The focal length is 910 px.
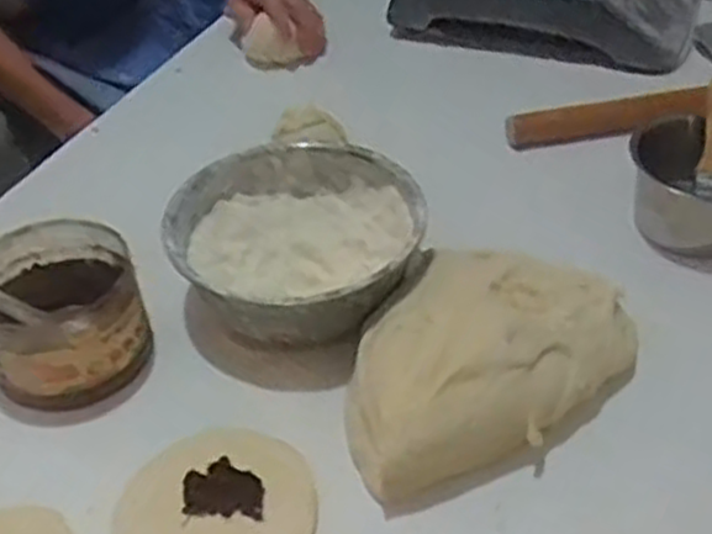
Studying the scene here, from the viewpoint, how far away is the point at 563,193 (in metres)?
0.932

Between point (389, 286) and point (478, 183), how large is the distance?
0.308 metres

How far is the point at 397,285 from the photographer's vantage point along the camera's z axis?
742mm

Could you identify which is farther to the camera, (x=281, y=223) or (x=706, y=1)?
(x=706, y=1)

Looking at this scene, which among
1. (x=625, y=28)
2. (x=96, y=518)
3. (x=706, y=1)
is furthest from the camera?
(x=706, y=1)

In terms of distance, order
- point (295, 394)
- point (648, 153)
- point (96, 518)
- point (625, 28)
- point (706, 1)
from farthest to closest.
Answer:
point (706, 1) > point (625, 28) > point (648, 153) > point (295, 394) > point (96, 518)

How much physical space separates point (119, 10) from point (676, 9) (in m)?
0.796

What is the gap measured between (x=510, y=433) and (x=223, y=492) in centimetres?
19.7

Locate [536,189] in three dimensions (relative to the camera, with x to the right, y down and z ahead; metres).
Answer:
(0.190, -0.082, 0.947)

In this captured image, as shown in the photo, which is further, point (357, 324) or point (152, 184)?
point (152, 184)

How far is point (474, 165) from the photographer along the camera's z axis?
0.972 m

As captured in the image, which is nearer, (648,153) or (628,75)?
(648,153)

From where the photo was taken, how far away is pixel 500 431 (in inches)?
24.63

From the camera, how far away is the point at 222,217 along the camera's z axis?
806 millimetres

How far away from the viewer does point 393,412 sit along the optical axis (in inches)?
24.20

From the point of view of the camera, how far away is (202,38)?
1.107 metres

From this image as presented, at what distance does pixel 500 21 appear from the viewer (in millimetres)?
1080

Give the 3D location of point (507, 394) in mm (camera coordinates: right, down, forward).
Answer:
(106, 89, 633)

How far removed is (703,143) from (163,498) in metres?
0.563

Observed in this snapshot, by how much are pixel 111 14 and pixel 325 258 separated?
0.743 metres

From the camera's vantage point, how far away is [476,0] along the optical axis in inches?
42.10

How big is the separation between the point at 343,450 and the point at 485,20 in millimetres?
633

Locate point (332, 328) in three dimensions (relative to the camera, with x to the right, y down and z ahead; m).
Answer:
(-0.017, 0.047, 0.708)
